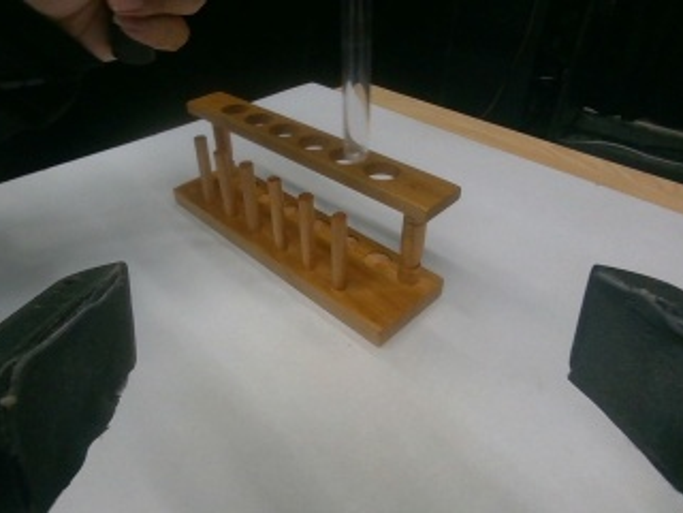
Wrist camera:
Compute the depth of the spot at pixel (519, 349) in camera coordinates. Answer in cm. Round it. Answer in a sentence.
I'd estimate 29 cm.

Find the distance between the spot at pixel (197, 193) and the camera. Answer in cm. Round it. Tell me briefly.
About 40 cm.

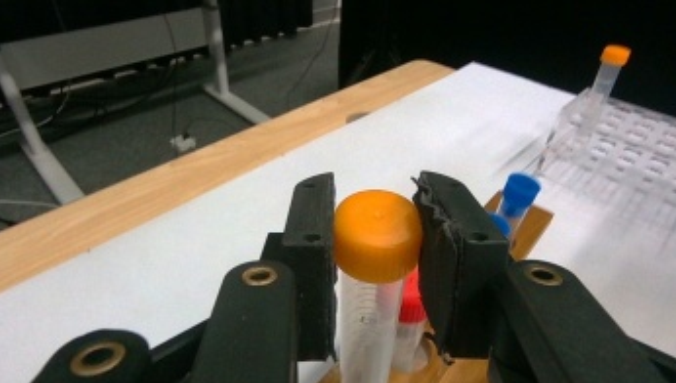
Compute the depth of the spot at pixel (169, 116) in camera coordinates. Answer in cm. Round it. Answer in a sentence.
I'd estimate 176 cm.

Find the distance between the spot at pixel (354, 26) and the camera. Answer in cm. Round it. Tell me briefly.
About 154 cm.

